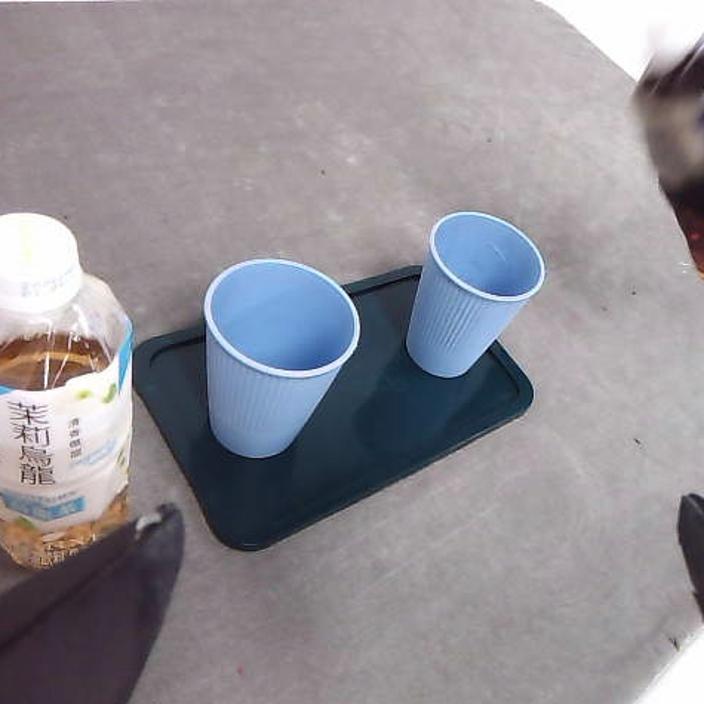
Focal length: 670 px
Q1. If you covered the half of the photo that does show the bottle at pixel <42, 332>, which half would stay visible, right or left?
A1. Right.

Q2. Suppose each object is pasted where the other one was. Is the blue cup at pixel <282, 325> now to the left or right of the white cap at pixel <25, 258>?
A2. Left.

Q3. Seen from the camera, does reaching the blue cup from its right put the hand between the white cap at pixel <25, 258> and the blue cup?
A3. No.

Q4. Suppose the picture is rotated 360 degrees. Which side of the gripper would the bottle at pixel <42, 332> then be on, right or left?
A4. Left.

